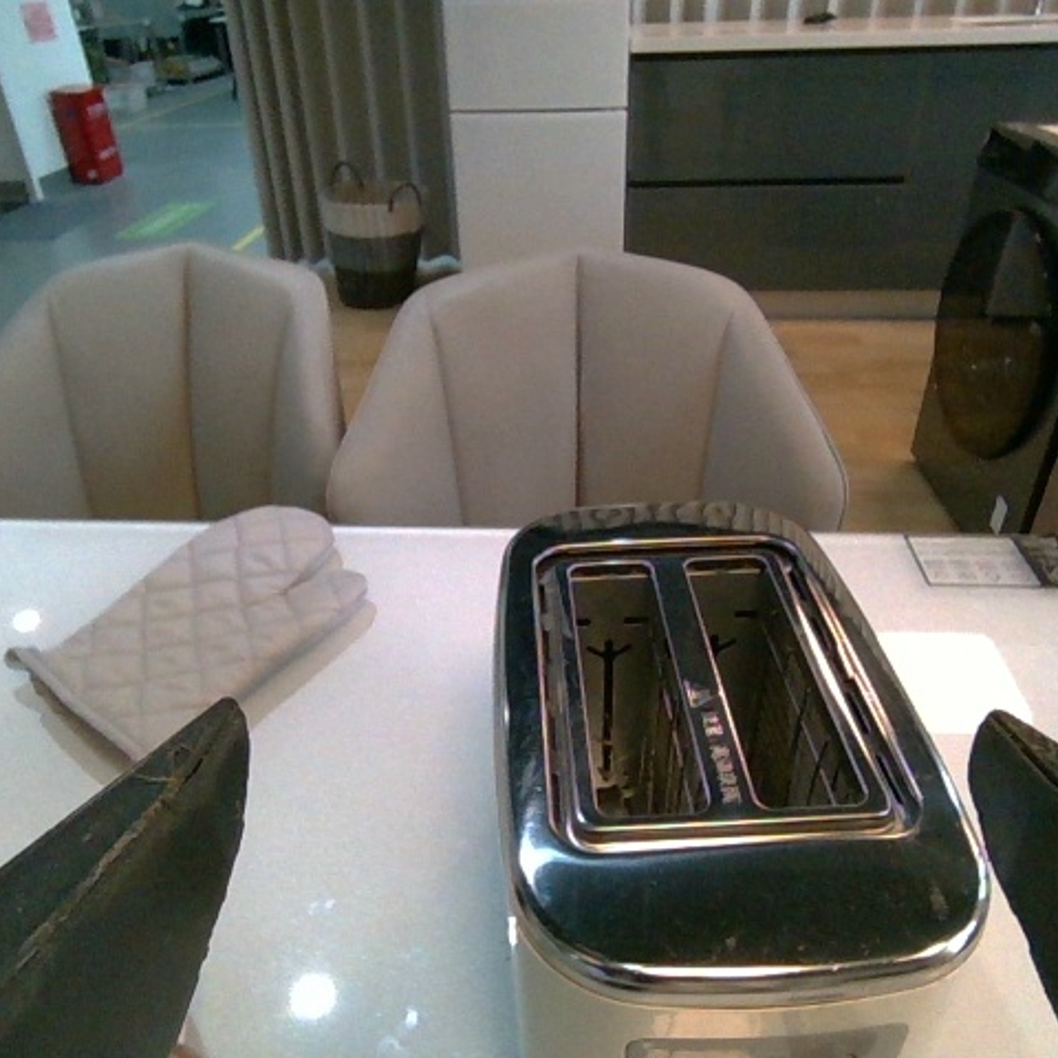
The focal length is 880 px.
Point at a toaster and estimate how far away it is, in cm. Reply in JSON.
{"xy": [748, 876], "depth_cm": 26.4}
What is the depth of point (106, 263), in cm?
96.0
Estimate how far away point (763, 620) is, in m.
0.42
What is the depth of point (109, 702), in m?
0.55
